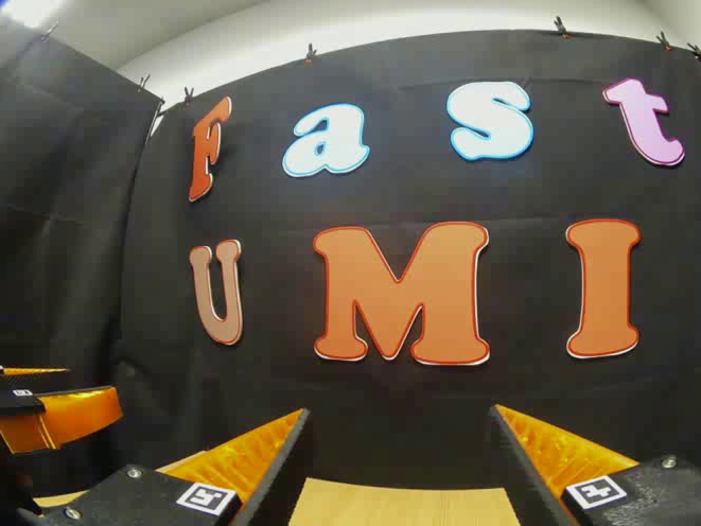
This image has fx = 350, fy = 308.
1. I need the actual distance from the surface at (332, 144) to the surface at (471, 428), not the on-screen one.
79 cm
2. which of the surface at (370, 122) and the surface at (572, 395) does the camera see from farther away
the surface at (370, 122)
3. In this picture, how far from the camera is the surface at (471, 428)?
58 cm
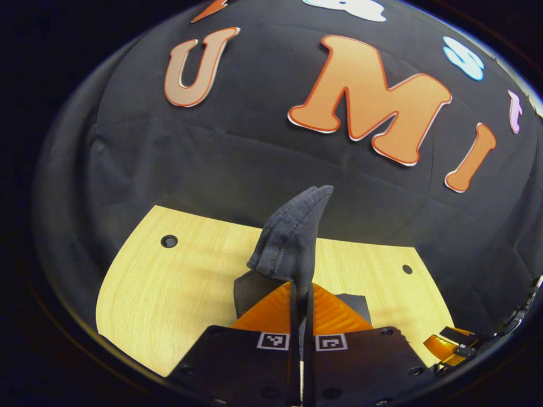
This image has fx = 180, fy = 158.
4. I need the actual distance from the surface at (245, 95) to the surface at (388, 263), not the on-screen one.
87 cm
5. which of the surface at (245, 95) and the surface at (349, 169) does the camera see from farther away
the surface at (349, 169)
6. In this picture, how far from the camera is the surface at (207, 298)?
41 cm
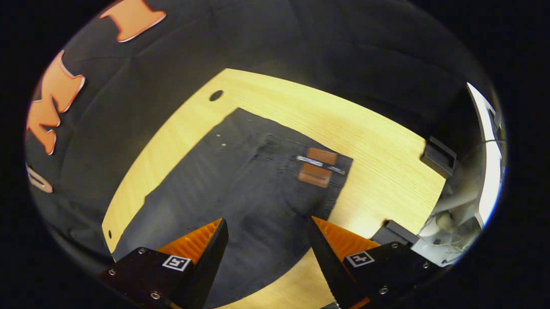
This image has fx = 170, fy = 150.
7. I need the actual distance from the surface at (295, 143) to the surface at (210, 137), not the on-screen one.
22 cm
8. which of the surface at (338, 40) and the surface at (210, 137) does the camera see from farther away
the surface at (338, 40)
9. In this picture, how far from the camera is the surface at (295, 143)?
29 cm
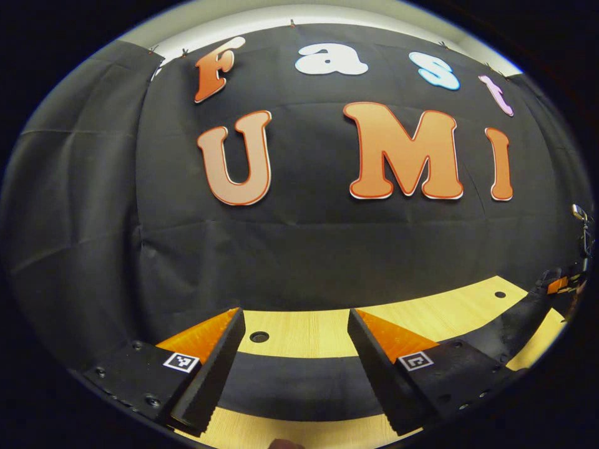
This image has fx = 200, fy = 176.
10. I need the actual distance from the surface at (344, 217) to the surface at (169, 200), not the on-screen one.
65 cm
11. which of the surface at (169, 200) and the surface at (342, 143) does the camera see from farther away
the surface at (169, 200)
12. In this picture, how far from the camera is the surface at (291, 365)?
39 cm
